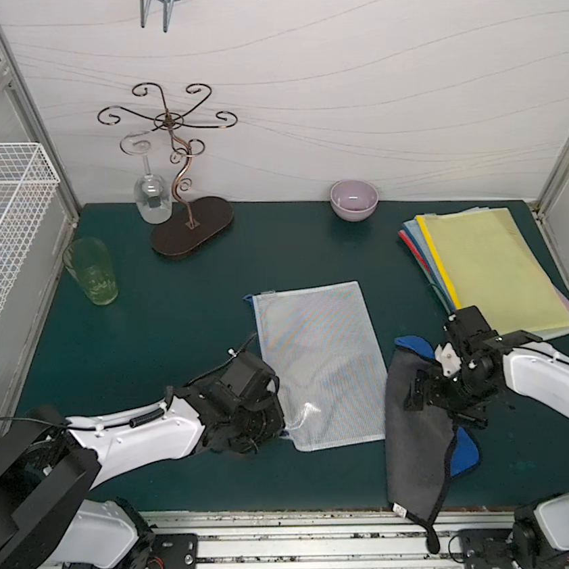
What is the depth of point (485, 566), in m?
0.741
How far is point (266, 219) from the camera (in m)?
1.229
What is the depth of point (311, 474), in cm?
83.7
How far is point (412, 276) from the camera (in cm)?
114.0
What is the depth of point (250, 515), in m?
0.814
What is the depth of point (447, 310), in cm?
104.0
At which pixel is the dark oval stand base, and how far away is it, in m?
(194, 226), 1.185 m
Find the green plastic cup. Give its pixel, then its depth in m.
(95, 277), 1.013 m
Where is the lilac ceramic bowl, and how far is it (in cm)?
(351, 201), 121.4 cm
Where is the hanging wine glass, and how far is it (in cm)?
(151, 202), 98.1 cm
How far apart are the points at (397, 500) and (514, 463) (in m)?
0.223
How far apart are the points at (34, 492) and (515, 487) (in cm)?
75.0
